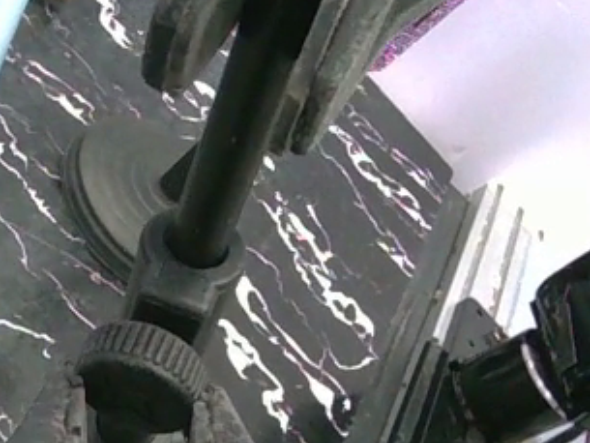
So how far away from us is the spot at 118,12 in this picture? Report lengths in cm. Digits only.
54.1

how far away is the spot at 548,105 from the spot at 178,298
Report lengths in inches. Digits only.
26.5

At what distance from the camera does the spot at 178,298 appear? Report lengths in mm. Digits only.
136

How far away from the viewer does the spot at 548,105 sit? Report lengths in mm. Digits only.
761

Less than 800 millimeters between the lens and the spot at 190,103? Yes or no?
yes

